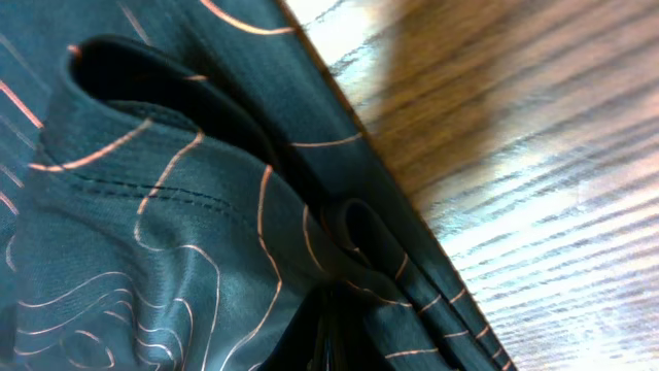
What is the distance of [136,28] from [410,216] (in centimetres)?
7.2

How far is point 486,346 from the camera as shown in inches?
3.73

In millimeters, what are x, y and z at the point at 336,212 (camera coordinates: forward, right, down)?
(79, 2, 7)

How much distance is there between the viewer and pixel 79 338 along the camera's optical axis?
5.35 inches

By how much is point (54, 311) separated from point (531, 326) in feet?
0.524

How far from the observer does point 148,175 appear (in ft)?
0.253

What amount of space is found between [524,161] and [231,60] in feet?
0.207

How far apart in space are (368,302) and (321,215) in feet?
0.090

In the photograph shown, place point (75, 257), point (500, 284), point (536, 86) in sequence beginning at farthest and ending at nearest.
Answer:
1. point (75, 257)
2. point (500, 284)
3. point (536, 86)

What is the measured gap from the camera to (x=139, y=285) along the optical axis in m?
0.107

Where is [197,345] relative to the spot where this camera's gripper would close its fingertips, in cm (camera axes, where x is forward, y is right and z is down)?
(2.3, -4.6, 2.3)

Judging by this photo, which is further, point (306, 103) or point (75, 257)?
point (75, 257)

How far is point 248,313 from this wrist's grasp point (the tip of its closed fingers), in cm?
2.4

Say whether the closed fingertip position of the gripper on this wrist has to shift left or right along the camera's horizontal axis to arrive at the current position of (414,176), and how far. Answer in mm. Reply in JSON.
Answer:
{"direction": "right", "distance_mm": 20}

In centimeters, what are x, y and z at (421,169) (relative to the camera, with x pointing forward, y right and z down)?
(7.3, 2.1, -0.3)

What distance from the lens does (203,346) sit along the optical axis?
0.116m

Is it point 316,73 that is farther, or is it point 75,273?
point 75,273

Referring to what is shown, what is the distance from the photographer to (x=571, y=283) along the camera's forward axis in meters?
0.080

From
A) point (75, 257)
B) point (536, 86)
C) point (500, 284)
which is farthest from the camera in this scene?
point (75, 257)

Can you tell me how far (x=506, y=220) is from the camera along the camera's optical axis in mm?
75

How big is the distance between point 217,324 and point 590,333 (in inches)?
4.17

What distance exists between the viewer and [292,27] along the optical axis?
63mm

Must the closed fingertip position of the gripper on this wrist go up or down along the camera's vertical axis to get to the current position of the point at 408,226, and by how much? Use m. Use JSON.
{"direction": "up", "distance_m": 0.025}

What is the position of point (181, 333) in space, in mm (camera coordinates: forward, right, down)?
(117, -51, 53)

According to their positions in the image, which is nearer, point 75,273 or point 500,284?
point 500,284

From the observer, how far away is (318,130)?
0.237 feet
